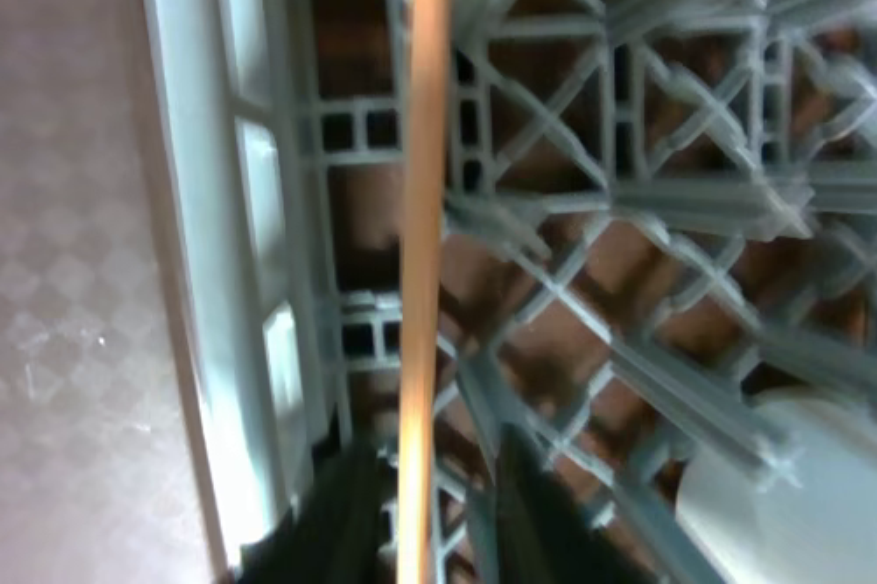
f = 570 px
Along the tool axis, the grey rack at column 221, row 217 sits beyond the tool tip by 1.4 centimetres.
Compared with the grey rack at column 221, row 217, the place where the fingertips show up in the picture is lower.
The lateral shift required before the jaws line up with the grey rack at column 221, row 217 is 3.3 centimetres to the left.
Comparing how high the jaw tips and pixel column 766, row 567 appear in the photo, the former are higher.
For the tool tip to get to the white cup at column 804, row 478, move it 10.6 centimetres to the right, 4.8 centimetres down and 4.8 centimetres forward.
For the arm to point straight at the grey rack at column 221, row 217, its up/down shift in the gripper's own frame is 4.1 centimetres up.
